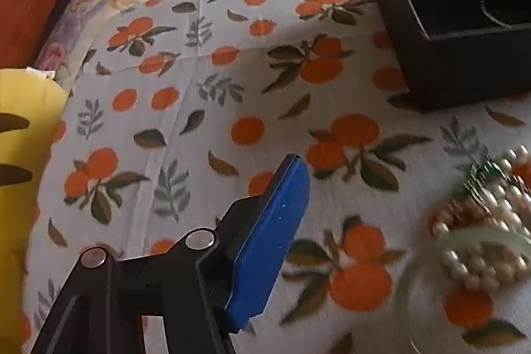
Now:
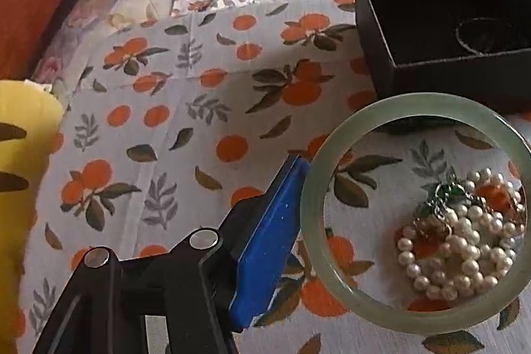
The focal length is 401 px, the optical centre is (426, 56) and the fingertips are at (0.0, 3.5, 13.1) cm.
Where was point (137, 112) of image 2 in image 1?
[144, 95]
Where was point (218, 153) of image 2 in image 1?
[233, 136]
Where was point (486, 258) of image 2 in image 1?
[526, 242]
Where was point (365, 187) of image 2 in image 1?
[394, 169]
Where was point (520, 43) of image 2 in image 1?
out of view
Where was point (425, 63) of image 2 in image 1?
[457, 34]
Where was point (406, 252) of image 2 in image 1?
[442, 239]
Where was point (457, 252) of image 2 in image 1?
[496, 237]
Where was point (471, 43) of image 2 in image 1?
[498, 15]
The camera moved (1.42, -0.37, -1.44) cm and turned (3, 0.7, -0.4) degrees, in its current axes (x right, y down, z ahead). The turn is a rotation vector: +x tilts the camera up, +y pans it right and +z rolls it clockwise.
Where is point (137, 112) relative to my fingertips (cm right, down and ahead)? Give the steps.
Match in image 1: (144, 95)
Lens distortion: too large to triangulate
Estimated depth ~ 23.0 cm
Right of the camera ~ -20.6 cm
Down from the camera ~ 4.0 cm
Offset = (right, down, depth) - fingertips = (-20.6, 4.0, 23.0) - (0.0, 3.5, 13.1) = (-20.6, 0.5, 9.9) cm
Between the fingers? no
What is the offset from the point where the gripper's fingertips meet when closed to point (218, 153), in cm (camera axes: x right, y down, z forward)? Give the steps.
Match in image 1: (233, 136)
Lens distortion: too large to triangulate
Estimated depth ~ 21.6 cm
Right of the camera ~ -12.7 cm
Down from the camera ~ 5.9 cm
Offset = (right, down, depth) - fingertips = (-12.7, 5.9, 21.6) - (0.0, 3.5, 13.1) = (-12.7, 2.4, 8.5) cm
Between the fingers? no
